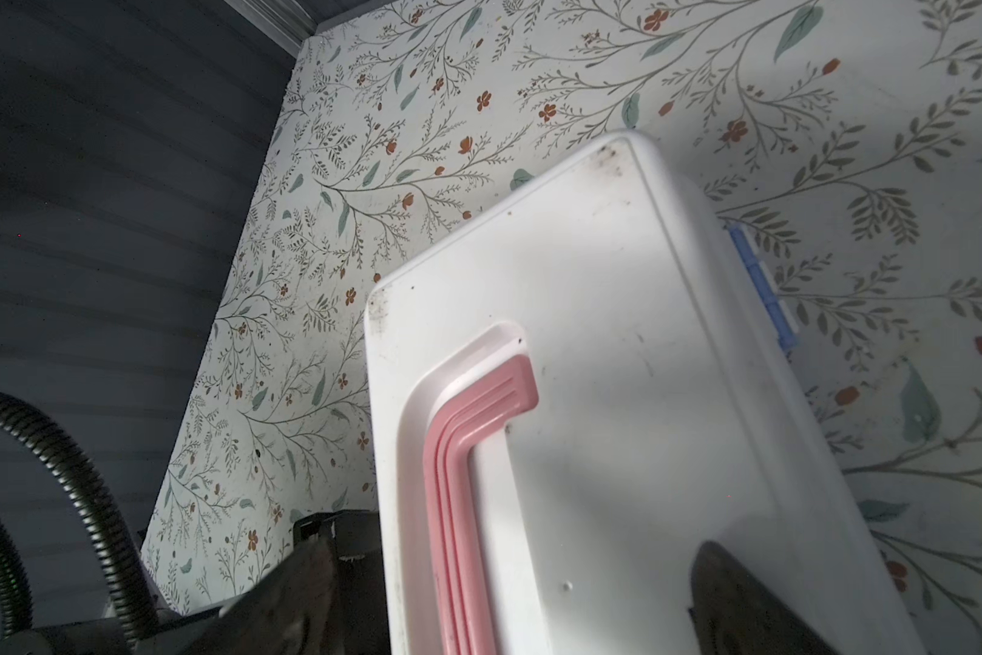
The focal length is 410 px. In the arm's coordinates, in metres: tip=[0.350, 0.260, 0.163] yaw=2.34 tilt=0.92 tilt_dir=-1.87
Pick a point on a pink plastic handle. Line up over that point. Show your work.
Pink plastic handle: at (502, 396)
Going straight down, the gripper lands at: (554, 548)
Offset right in the picture: about -0.018 m
Offset up in the picture: about 0.042 m
Picture right, in the arm's axes = (cos(yaw), sin(yaw)) = (cos(2.34), sin(2.34)) = (-0.696, 0.718)
Picture up, in the arm's axes = (-sin(yaw), cos(yaw)) = (-0.718, -0.696)
Move = offset right * picture right + offset up * picture up = -0.018 * (-0.696, 0.718) + 0.042 * (-0.718, -0.696) = (-0.018, -0.042) m
New position = tip + move = (0.350, 0.260) + (-0.018, -0.042) = (0.332, 0.218) m
Length of the move = sqrt((-0.018)^2 + (-0.042)^2) = 0.046 m
Lined up to begin with (within 0.02 m)? 0.046 >= 0.02, so no
